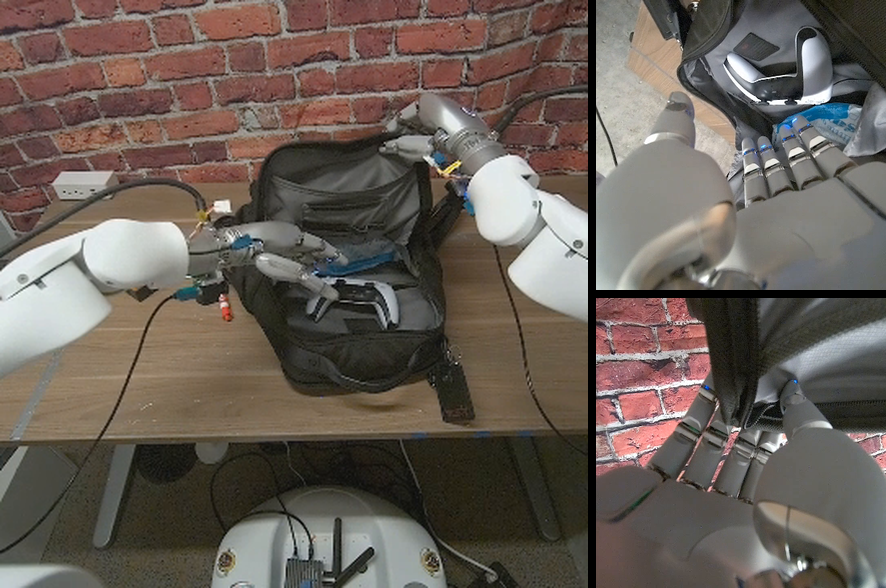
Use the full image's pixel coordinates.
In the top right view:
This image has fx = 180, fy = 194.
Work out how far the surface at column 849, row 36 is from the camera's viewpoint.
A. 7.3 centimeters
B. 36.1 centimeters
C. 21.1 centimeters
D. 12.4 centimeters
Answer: D. 12.4 centimeters
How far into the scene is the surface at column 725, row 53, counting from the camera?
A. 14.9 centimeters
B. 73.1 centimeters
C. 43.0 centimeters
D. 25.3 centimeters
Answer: D. 25.3 centimeters
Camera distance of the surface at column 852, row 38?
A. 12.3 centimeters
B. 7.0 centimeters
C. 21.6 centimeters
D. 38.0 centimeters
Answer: A. 12.3 centimeters
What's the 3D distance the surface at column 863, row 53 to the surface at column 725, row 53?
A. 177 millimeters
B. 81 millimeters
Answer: A. 177 millimeters
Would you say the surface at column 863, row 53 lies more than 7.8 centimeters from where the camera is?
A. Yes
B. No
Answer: A. Yes
